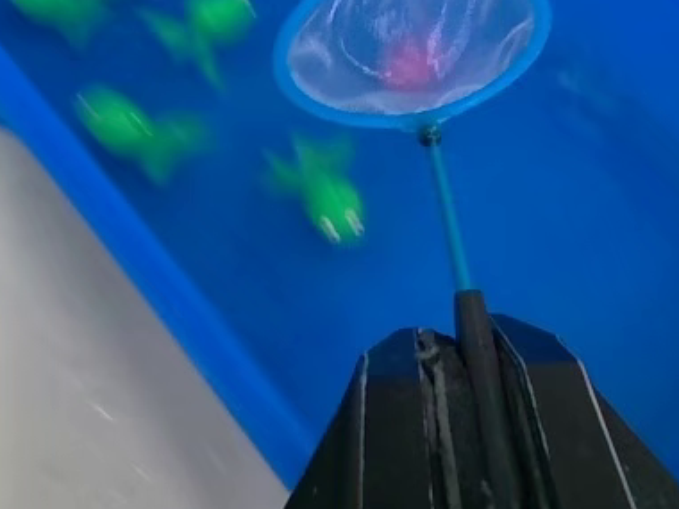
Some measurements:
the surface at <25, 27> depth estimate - 26.5 cm.
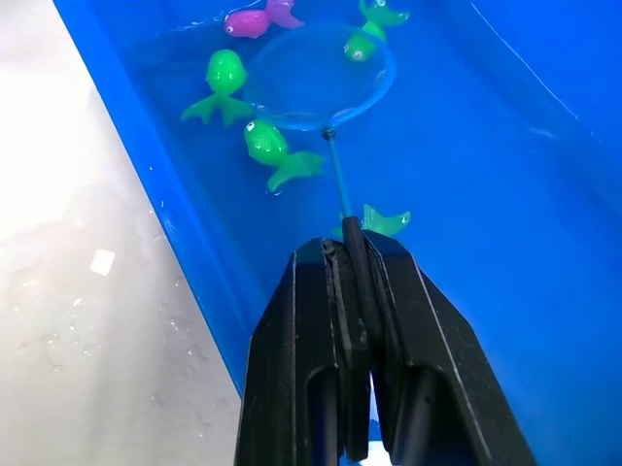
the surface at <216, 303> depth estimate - 10.6 cm.
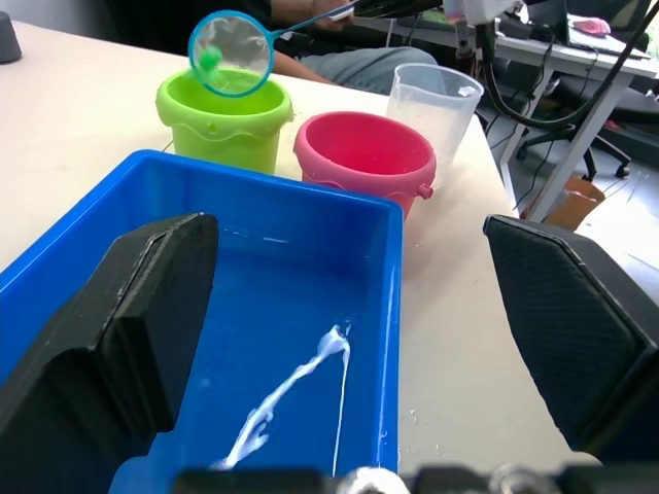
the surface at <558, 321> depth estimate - 7.1 cm.
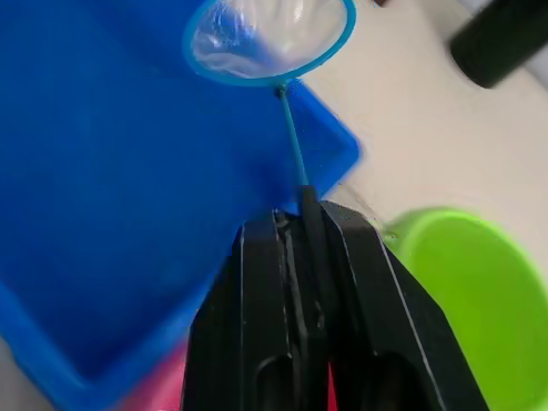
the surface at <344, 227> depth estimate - 7.5 cm.
